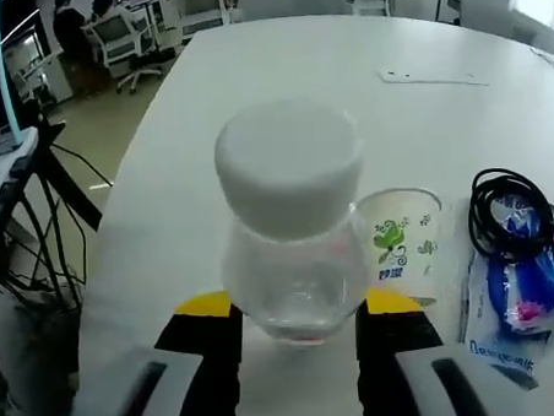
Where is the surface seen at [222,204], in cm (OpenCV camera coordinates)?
(-5.7, -0.3, 26.7)

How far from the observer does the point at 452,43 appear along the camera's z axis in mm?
563

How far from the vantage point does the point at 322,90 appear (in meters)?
0.389

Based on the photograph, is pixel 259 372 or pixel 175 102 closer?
pixel 259 372

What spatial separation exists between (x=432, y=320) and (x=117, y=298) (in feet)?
0.931

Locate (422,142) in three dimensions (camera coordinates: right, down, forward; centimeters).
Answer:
(18.9, -8.2, 29.2)

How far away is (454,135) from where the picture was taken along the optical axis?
0.296 m

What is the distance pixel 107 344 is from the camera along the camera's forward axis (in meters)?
0.181

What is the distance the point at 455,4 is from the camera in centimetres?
165.2

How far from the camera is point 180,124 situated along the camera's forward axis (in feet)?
1.214

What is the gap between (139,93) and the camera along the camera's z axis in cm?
223.7

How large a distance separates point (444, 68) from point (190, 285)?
633 millimetres

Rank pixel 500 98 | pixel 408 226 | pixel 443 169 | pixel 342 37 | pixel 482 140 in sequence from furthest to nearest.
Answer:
1. pixel 342 37
2. pixel 500 98
3. pixel 482 140
4. pixel 443 169
5. pixel 408 226

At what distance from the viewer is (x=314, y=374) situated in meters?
0.162

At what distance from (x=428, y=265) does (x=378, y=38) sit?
672 millimetres

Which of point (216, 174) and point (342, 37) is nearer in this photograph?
point (216, 174)

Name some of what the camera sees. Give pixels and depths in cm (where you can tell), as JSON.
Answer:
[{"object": "white table", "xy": [390, 119], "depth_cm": 32.6}, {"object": "broad white cap", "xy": [292, 223]}, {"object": "coiled black cable", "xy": [509, 208]}, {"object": "blue-and-white plastic packet", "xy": [522, 291]}]

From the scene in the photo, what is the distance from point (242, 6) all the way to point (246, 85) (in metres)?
0.692
